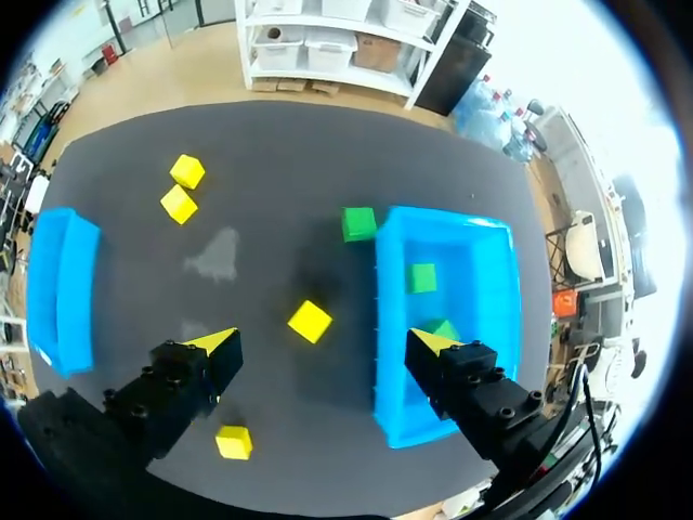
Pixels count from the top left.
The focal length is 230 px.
Tell me if the spot at pixel x=332, y=131 is beyond 400 mm from the camera.
No.

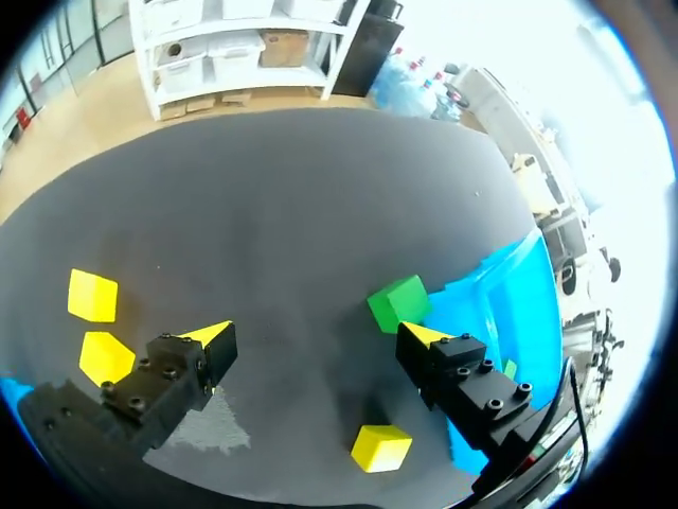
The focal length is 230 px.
Tell me if the spot at pixel x=422, y=90 is beyond 2100 mm from the camera.
No.

